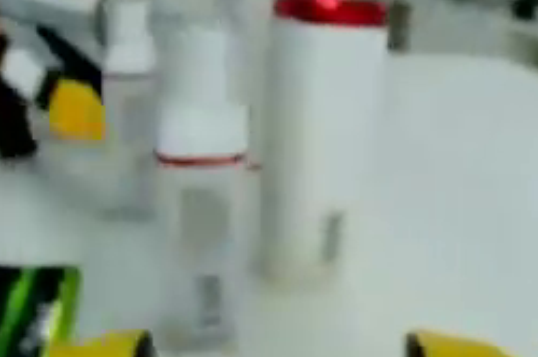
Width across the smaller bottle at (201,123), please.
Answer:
about 27 millimetres
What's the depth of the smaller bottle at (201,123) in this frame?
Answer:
about 128 millimetres
